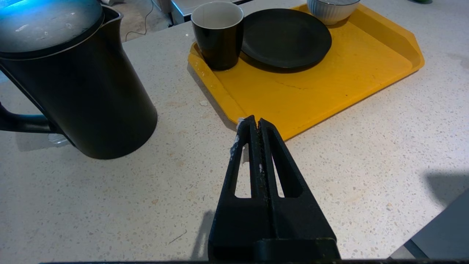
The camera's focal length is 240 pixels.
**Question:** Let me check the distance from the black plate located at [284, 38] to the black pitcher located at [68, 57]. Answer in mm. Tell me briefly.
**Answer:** Somewhere around 415 mm.

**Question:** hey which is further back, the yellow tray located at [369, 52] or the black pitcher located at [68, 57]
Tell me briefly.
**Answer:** The yellow tray, by depth.

